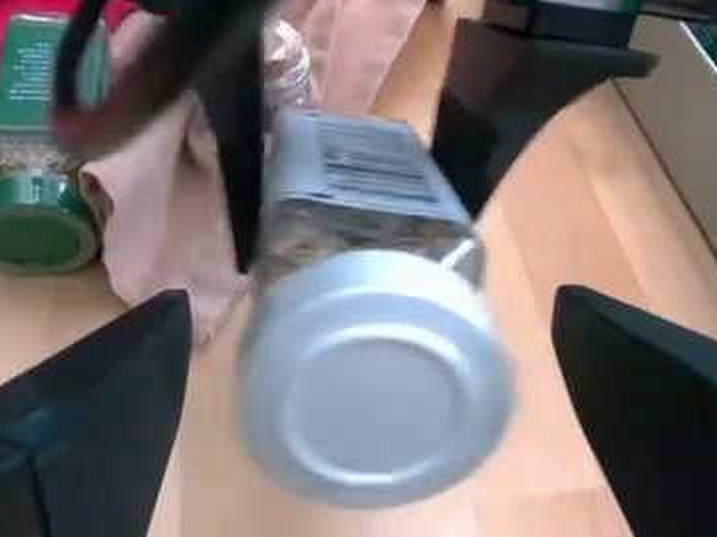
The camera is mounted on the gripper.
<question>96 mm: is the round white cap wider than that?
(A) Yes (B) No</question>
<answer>B</answer>
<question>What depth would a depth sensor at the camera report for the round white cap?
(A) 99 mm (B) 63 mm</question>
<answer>A</answer>
